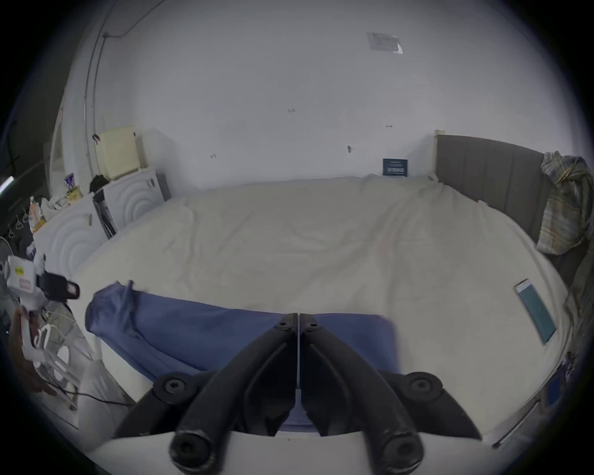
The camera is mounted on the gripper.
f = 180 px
What's the camera's distance to pixel x=195, y=167 (inches)? Round it. Tell me briefly.
Answer: It's about 48 inches away.
Which is farther out, pixel x=370, y=278 or pixel x=421, y=325? Tell me briefly.
Answer: Pixel x=370, y=278 is more distant.
i need the depth for pixel x=331, y=248
In inches, please. Round it. Tell me briefly.
Answer: Estimated at 15 inches.
